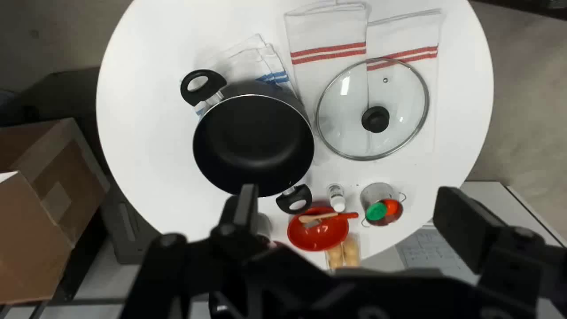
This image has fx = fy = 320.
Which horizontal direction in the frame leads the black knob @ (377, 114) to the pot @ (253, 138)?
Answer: Left.
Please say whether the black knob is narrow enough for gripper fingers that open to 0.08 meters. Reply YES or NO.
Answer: YES.
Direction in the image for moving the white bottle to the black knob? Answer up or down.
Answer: Up.
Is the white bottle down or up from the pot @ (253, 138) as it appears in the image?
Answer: Down.
